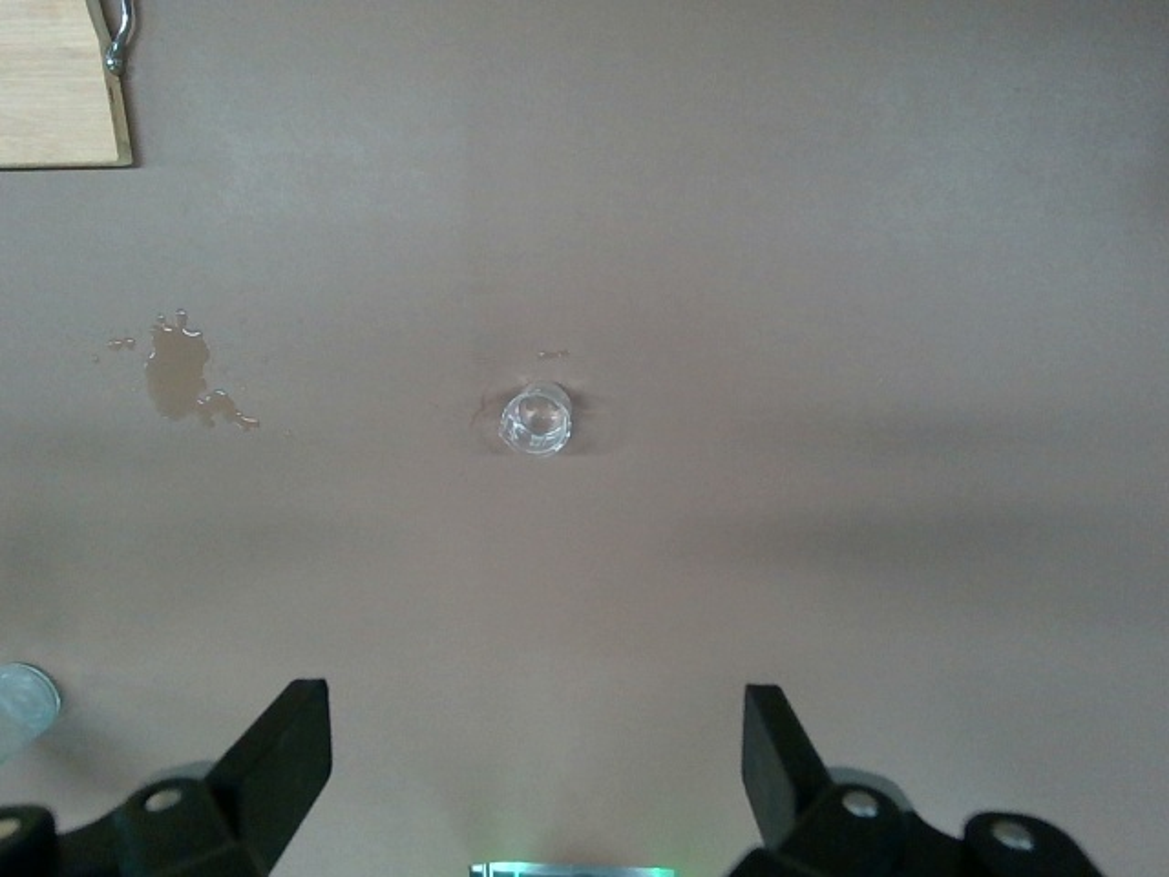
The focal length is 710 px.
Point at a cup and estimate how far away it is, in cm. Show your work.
Location: (537, 419)
Edges: (501, 419), (572, 419)
Span in pixels = 572 - 501 = 71 px
Actual span ≈ 5.6 cm
Distance from the camera = focal length · actual span / span in pixels = 710 · 5.6 / 71 = 56.0 cm
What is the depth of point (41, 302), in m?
0.55
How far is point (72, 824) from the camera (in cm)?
67.0
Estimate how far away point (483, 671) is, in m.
0.62
